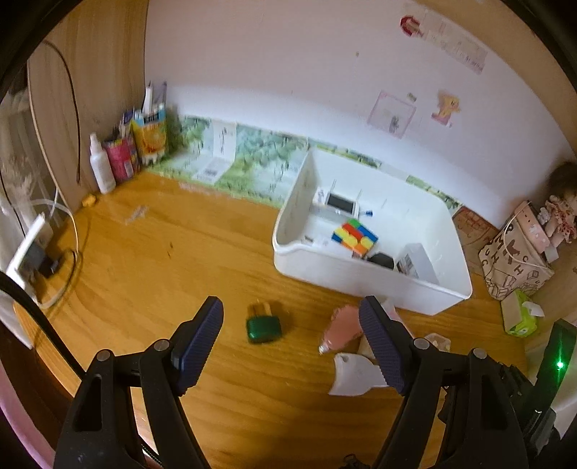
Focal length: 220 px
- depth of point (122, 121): 28.2 cm
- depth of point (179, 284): 27.7 cm
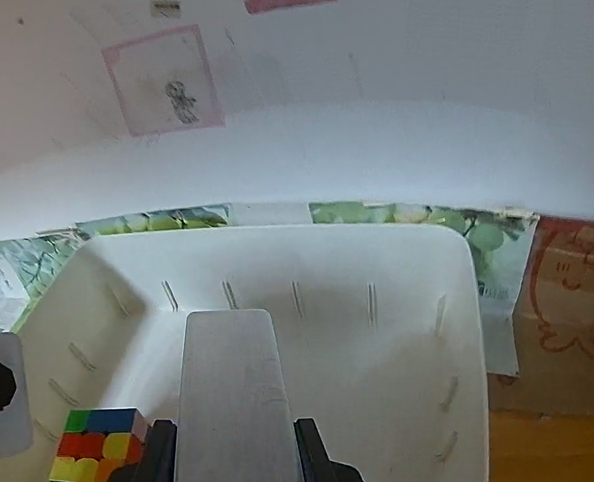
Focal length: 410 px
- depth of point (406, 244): 27.6 cm
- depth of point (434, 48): 20.4 cm
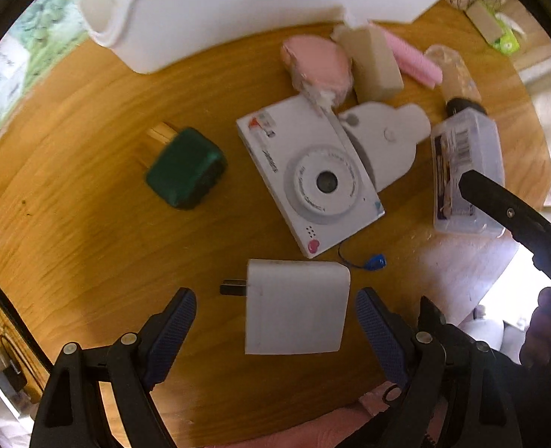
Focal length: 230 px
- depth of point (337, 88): 11.1 cm
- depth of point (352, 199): 12.4 cm
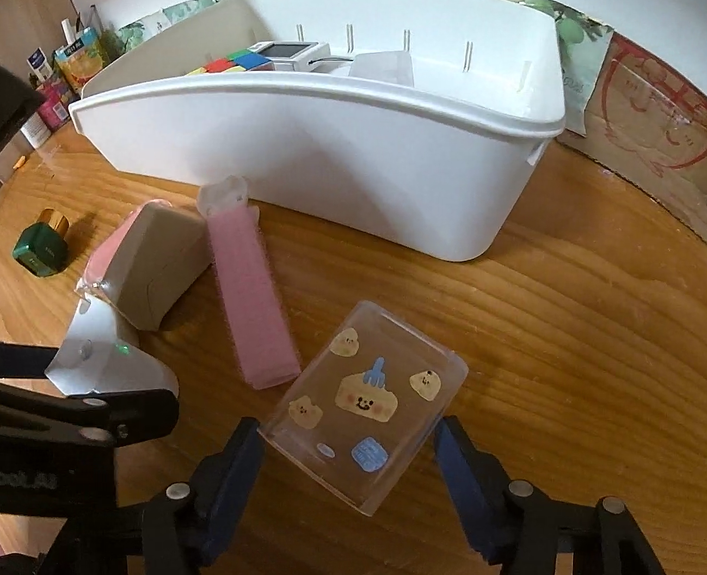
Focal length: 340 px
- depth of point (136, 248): 12.7 cm
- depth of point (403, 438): 9.8 cm
